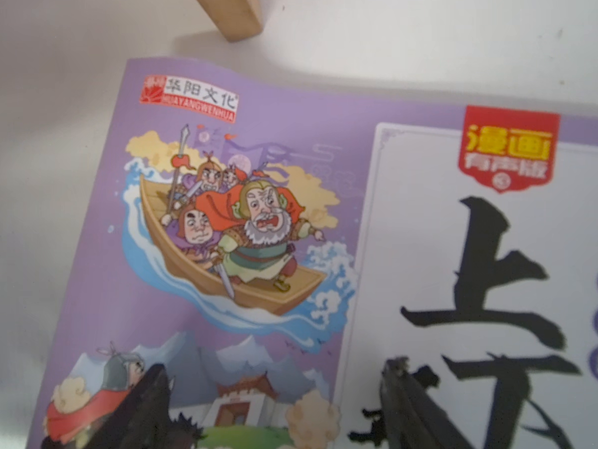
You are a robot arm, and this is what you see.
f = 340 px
**How far is the purple book located at (245, 116) from where the fingertips are?**
Something like 7.7 centimetres.

